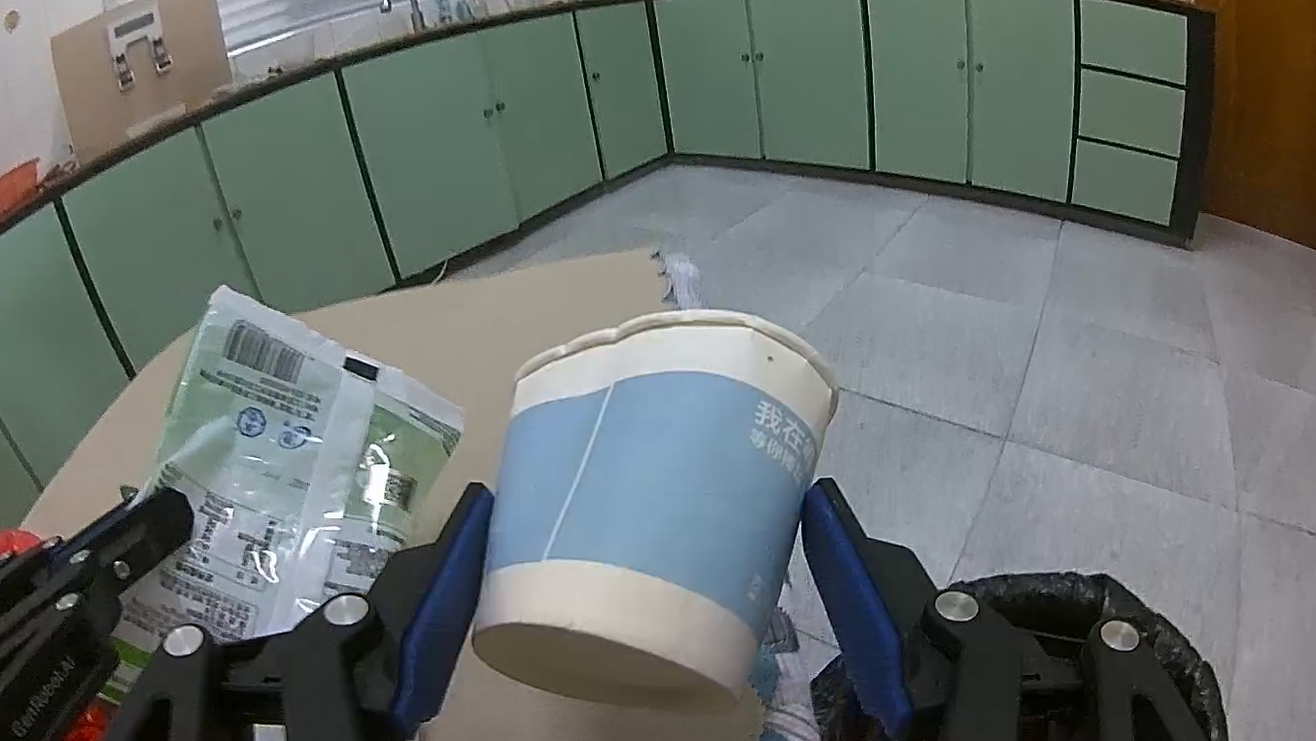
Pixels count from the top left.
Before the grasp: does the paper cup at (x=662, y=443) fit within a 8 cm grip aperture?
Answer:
Yes
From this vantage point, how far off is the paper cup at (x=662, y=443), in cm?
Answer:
About 10.7 cm
